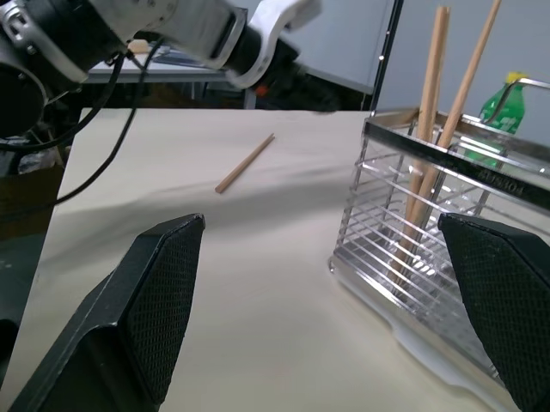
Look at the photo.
Query: Looking at this photo, what's the depth of the single chopstick at (245, 164)? Use a full sentence.
Result: The single chopstick at (245, 164) has a depth from the camera of 19.6 inches.
Query: Does the point at (244, 43) or the point at (214, 184) sit farther from the camera? Use a full sentence.
Result: Between the point at (244, 43) and the point at (214, 184), the one lying at greater depth is the point at (214, 184).
Query: Work out whether the point at (289, 227) or the point at (438, 309) is the more distant one. Use a full sentence.
Result: Of the point at (289, 227) and the point at (438, 309), the more distant from the viewpoint is the point at (289, 227).
Query: Please verify whether the lens is less than 5 inches from the point at (24, 44).
Result: No
Query: the point at (451, 377) or the point at (380, 305) nearer to camera
Use a full sentence.
Result: In the depth comparison of the point at (451, 377) and the point at (380, 305), the closer one is the point at (451, 377).
